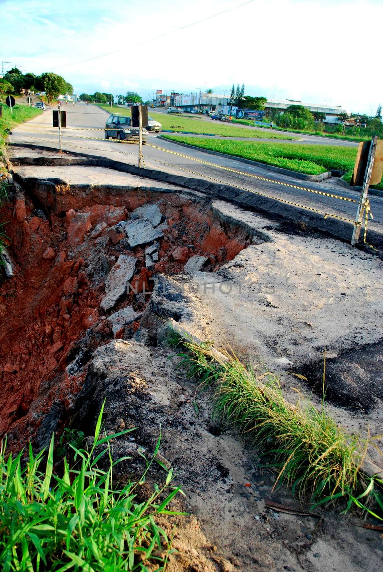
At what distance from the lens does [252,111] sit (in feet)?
219

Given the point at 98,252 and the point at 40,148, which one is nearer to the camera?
the point at 98,252

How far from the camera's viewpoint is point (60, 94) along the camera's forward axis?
75188mm

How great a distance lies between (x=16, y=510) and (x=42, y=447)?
198 cm

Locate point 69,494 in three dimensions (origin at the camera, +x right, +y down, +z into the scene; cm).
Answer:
(-59, 102, 198)

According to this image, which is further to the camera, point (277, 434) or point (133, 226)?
point (133, 226)

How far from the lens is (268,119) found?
5912 cm

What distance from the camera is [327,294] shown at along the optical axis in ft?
18.6

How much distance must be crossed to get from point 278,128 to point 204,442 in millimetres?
52136

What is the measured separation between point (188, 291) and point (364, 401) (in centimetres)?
264

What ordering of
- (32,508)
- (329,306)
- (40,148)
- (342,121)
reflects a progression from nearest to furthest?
(32,508) → (329,306) → (40,148) → (342,121)

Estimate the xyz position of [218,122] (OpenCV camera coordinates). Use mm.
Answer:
(3429, -20872, 51812)

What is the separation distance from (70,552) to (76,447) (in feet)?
4.75

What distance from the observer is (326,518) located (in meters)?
2.43

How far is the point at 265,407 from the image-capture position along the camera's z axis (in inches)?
121

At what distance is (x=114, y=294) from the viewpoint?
7.71 metres

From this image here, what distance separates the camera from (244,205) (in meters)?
9.40

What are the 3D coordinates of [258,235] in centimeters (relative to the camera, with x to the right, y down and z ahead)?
(126, -97, 768)

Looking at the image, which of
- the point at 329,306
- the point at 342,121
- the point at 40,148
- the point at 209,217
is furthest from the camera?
the point at 342,121

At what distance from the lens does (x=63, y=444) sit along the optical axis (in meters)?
3.39

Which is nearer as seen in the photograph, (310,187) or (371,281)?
(371,281)

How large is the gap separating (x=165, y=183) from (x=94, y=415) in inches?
341

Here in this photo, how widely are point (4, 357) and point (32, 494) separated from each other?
6.54 m
